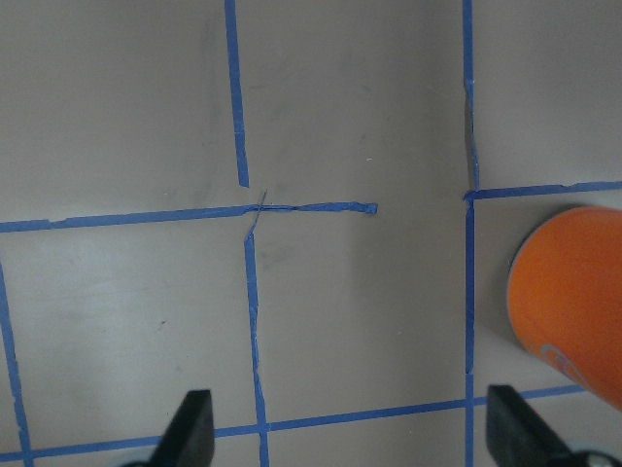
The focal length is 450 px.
Q1. Where along the depth axis is point (555, 173), counting from the camera, in centimeters?
A1. 49.0 cm

Q2. what is distance between point (593, 313) and point (223, 272)
(Unit: centimeters)
A2. 33.5 cm

Q3. Point (593, 313) or point (333, 301): which one is farther away from the camera?
A3. Point (333, 301)

Q4. Please tell me the depth of point (223, 272) as seen from the camera. (Unit: centimeters)
A4. 46.2 cm

Q5. is point (559, 32) closer than 20 cm to the camera
Reply YES or NO.
A5. NO

Q6. Point (333, 301) from point (422, 75), distance, in centimeters?
A6. 24.9 cm

Q7. What's the camera depth reading for point (422, 75), in centimeters?
A7. 45.7 cm

